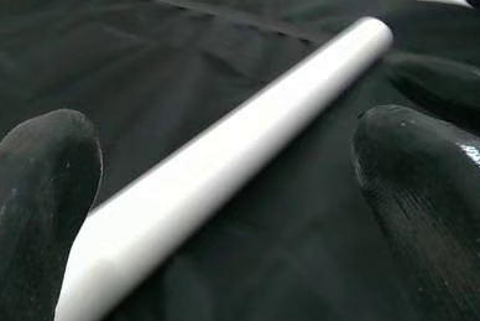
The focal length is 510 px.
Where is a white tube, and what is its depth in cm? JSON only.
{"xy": [125, 238], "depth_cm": 19.6}
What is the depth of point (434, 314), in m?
0.073
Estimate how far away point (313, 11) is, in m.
0.441
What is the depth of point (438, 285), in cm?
7.1
